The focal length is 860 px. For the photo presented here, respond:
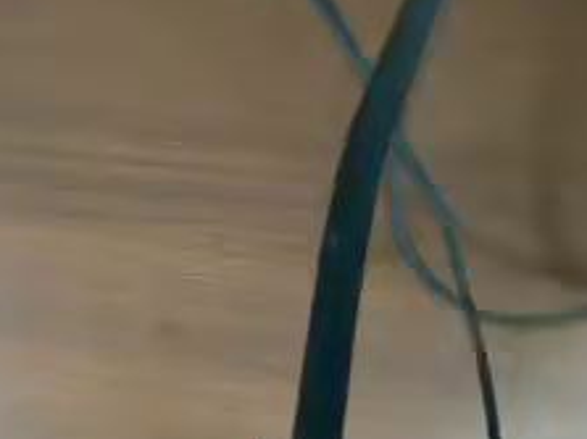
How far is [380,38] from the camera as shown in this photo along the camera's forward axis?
311 mm

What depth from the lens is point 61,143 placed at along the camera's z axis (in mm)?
314

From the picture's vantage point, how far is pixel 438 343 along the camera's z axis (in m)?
0.331

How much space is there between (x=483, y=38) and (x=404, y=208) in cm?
6.9

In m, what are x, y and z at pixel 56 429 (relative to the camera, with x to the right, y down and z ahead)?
(-0.092, 0.082, 0.333)

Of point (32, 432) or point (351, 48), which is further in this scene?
point (32, 432)

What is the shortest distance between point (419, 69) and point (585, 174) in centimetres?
7.5

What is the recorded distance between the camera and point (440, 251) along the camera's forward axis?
32.5 cm

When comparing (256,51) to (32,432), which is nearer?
(256,51)

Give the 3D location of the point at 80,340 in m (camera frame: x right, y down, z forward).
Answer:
(-0.081, 0.046, 0.327)

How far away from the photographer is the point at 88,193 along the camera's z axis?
318 millimetres

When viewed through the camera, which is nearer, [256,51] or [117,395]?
[256,51]

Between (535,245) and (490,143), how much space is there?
4.4 centimetres

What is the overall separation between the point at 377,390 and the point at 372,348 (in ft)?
0.057

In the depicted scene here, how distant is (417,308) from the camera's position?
1.079 ft

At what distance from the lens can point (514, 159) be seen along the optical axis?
320mm

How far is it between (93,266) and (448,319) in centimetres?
13.7

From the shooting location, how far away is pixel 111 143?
31.5 centimetres

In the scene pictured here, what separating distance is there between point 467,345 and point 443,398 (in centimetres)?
2.3

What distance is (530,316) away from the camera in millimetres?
331

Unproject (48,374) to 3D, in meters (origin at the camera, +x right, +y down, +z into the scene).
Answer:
(-0.094, 0.060, 0.329)
